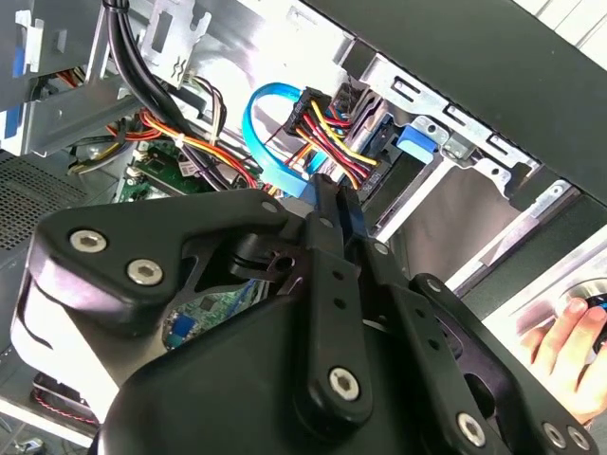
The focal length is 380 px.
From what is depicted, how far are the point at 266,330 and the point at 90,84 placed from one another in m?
0.21

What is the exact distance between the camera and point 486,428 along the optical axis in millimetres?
68

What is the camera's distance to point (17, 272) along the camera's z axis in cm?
27.7

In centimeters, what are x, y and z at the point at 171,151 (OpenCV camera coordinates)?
(-12.1, -6.8, 34.5)

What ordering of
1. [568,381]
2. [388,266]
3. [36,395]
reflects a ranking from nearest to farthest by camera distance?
[388,266]
[36,395]
[568,381]

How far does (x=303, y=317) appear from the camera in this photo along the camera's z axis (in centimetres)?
8.1

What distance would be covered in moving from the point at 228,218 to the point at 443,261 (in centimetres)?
19.3

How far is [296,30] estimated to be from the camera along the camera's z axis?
0.460ft

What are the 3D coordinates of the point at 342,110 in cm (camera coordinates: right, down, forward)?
(2.9, -8.4, 27.4)

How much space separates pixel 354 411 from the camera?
6.0 cm

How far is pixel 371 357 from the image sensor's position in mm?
84

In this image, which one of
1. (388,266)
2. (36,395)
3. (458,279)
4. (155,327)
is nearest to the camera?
(155,327)

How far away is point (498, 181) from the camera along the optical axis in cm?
17.0

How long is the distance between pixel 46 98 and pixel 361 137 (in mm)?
163

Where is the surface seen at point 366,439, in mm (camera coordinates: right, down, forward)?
(11, 37, 65)

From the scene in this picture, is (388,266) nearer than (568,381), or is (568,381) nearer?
(388,266)

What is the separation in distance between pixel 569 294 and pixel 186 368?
43.1cm

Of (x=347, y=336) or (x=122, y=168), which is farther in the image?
(x=122, y=168)

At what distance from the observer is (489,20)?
12.6 cm

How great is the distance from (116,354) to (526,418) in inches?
3.34

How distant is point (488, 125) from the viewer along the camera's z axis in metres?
0.14

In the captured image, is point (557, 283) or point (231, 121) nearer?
point (231, 121)

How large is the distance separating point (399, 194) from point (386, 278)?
83 millimetres
